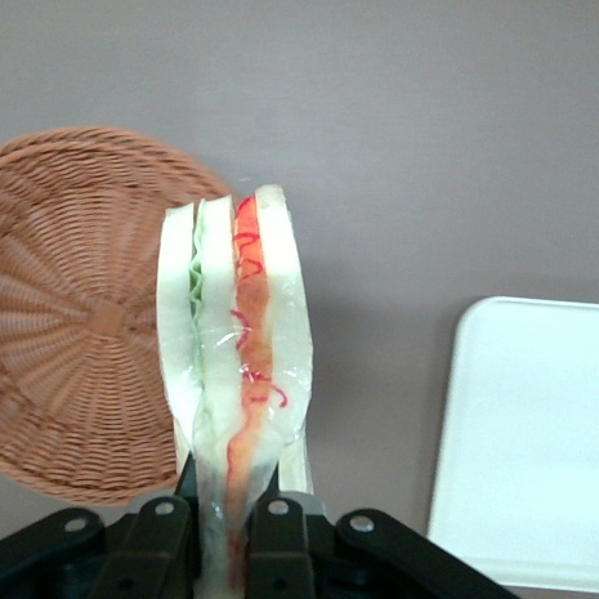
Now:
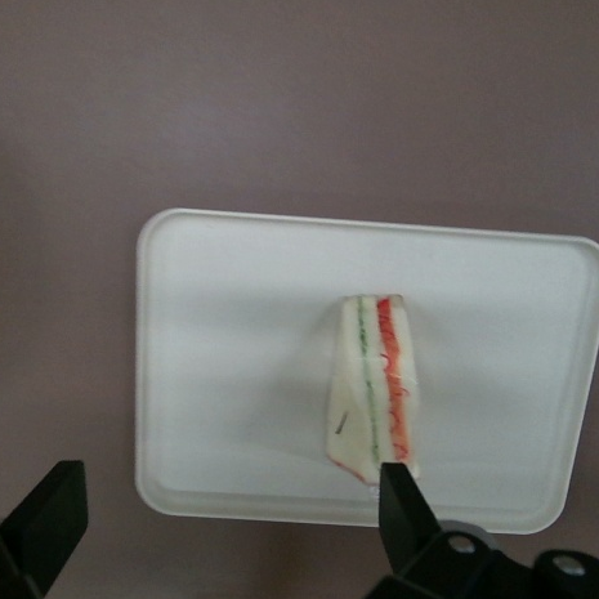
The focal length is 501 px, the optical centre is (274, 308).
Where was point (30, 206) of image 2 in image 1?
[357, 289]
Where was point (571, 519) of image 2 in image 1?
out of view
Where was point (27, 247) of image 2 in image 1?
[350, 327]
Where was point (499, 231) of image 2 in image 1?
out of view
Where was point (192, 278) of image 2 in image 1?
[503, 358]
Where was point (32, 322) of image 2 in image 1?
[345, 395]
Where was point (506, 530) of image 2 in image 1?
out of view
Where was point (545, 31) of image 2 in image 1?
out of view
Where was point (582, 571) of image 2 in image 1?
on the gripper
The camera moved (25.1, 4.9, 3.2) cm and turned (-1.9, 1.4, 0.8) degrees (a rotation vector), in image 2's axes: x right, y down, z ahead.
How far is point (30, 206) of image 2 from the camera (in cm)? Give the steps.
Same point in image 1: (357, 289)
Lens distortion: small
Corrected for the turn = (357, 289) rotated by (1.9, -1.4, -0.8) degrees = (344, 271)
Shift in x = 344 - 30 = 314 px
Pixels from centre = 344 - 274 = 70 px
Depth = (focal length * move right - pixels from centre * move ahead) / shift = (501 * 25.1 - 70 * 3.2) / 314 = (12575.1 - 224) / 314 = 12351.1 / 314 = 39.3 cm
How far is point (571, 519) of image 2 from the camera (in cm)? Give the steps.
Same point in image 1: out of view, so can't triangulate
Depth: about 44.7 cm
